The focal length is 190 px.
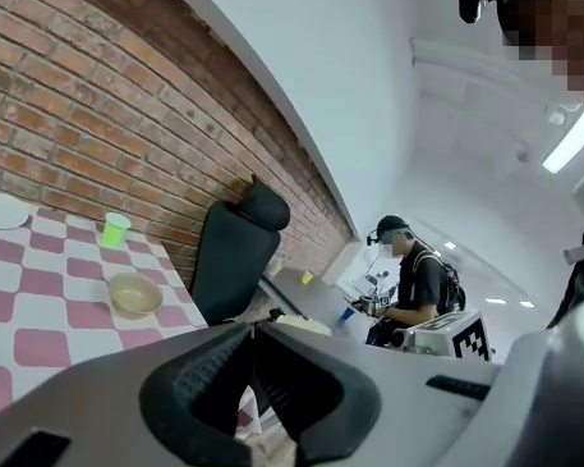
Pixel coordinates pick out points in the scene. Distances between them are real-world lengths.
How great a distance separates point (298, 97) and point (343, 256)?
2.480m

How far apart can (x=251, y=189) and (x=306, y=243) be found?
43.45 inches

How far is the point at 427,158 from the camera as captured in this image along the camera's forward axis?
2812mm

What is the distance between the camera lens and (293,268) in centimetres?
185.3

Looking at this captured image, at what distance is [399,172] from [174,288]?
115.38 inches

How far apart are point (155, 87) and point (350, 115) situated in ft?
3.053

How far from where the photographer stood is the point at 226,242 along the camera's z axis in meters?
0.737

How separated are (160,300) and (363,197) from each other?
1815 millimetres

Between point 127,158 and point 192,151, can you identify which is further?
point 192,151

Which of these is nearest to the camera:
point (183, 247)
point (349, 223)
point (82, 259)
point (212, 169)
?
point (82, 259)

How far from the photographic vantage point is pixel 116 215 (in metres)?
0.426

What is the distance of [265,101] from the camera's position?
27.51 inches

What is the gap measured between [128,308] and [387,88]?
1754 mm

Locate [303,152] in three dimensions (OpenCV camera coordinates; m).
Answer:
(0.073, -0.454, 1.056)

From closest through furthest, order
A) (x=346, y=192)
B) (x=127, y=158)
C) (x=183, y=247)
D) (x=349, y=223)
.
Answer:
(x=127, y=158) → (x=183, y=247) → (x=346, y=192) → (x=349, y=223)

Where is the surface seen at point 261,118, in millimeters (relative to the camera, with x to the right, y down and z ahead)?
(-115, -483, 731)

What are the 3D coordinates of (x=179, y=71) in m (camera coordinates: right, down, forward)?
(-0.313, -0.493, 0.411)

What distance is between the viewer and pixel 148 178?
512 mm

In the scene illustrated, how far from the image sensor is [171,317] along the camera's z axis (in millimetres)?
383

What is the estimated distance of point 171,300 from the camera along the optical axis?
435mm

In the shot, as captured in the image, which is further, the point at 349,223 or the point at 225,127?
the point at 349,223

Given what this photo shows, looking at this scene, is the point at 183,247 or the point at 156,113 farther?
the point at 183,247

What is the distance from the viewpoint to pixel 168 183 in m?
0.575
